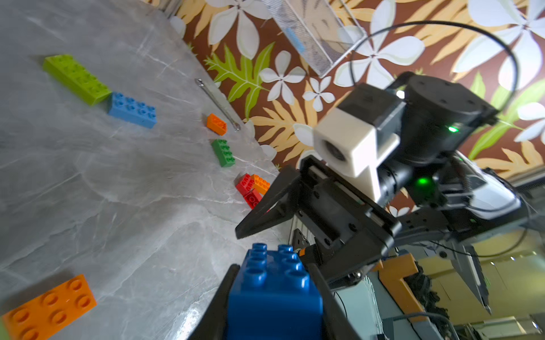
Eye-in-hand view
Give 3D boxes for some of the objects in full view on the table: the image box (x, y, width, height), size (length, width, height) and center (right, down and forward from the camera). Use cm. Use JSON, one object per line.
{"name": "lime green toy brick", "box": [43, 55, 69, 50], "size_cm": [6.8, 2.6, 2.4], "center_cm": [-27.5, -11.5, 26.6]}

